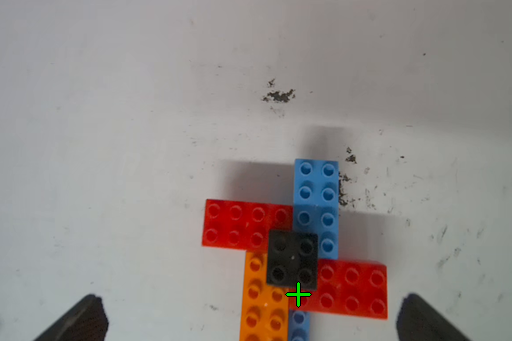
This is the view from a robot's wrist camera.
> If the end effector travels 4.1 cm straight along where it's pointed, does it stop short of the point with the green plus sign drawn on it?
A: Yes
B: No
A
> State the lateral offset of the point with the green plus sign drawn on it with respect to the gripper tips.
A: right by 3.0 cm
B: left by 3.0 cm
A
